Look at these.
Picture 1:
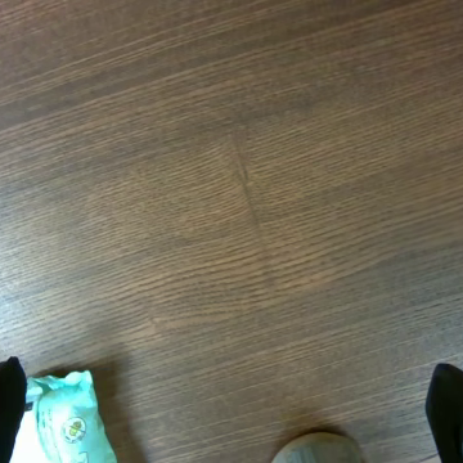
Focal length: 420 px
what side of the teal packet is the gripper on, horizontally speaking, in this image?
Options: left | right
right
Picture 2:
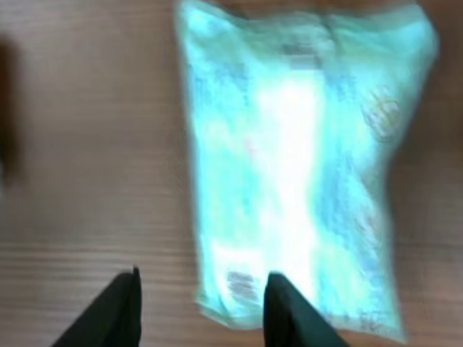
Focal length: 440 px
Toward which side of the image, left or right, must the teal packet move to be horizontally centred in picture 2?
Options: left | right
left
